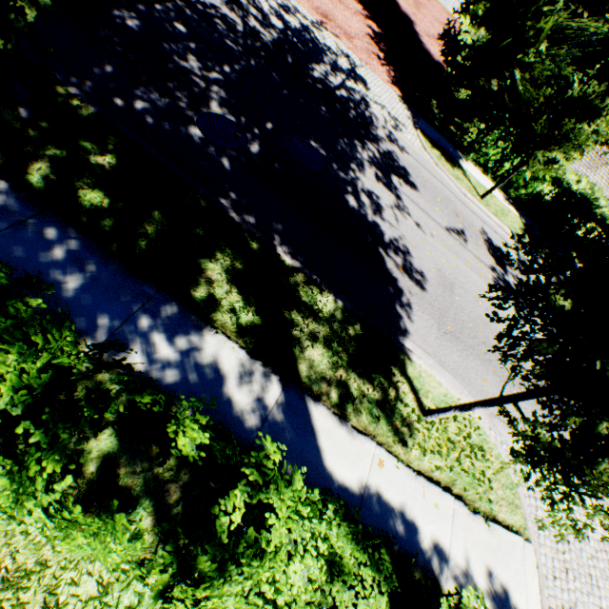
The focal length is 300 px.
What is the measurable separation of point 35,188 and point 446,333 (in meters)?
7.96

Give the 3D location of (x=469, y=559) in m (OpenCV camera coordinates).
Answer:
(2.52, 3.89, 4.66)

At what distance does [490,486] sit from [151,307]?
21.2 ft

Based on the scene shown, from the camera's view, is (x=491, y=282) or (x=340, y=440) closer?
(x=340, y=440)

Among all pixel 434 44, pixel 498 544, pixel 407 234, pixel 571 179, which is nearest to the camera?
pixel 498 544

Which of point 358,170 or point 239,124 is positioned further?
point 358,170

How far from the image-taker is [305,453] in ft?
13.8

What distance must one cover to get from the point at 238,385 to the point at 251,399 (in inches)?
10.2

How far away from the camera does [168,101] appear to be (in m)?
6.31

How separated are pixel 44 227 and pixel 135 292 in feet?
4.50

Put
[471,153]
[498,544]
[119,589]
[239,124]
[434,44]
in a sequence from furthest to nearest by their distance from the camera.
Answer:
[434,44], [471,153], [239,124], [498,544], [119,589]

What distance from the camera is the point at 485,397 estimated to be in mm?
6777

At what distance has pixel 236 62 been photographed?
327 inches

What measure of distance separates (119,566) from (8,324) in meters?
1.83

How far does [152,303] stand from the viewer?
4.15 meters

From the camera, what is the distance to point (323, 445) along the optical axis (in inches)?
172

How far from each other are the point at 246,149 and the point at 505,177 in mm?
10152

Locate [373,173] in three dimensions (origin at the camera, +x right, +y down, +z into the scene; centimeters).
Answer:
(207, -392, 912)

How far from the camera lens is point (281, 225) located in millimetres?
6211

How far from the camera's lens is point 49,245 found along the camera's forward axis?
387 cm

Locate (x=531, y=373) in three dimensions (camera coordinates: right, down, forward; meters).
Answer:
(2.26, 0.69, 3.03)

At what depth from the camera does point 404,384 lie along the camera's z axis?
18.6 feet

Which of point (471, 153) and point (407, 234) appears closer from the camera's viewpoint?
point (407, 234)
